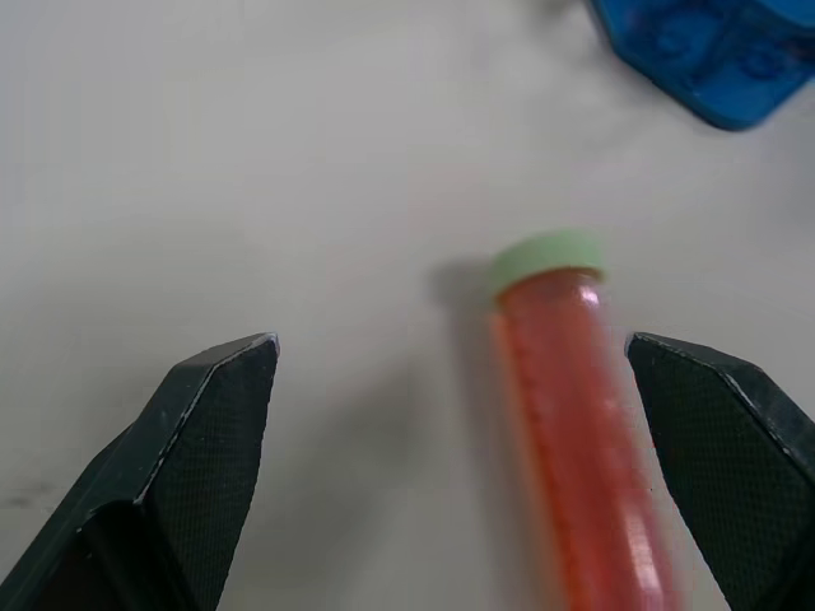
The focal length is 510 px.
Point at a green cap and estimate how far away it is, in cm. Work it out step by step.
Position in the image: (569, 248)
Edge pixels: (490, 270), (599, 249)
Apparent size = sqrt((599 - 490)^2 + (270 - 249)^2) = 111 px
Actual size: about 3.2 cm
Depth = focal length * actual size / apparent size = 510 * 3.2 / 111 = 14.7 cm
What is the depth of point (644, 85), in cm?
20.8
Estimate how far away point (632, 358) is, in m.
0.10
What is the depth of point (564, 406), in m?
0.14
